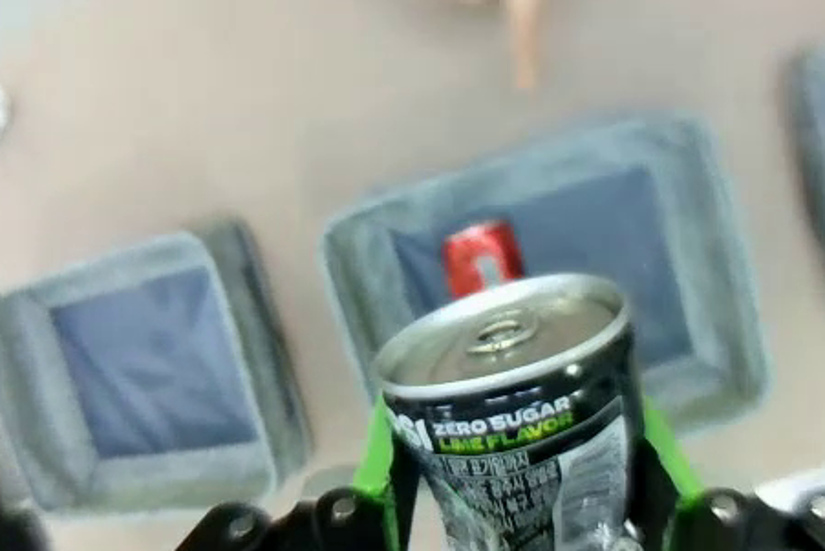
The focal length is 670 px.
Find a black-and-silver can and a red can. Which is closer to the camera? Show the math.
Black-and-silver can: pixel (513, 394), depth ≈ 10.6 cm
Red can: pixel (480, 257), depth ≈ 47.4 cm
Depths: 10.6 < 47.4
Answer: black-and-silver can
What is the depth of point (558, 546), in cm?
11.3
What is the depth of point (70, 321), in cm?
56.8
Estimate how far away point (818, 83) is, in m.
0.41
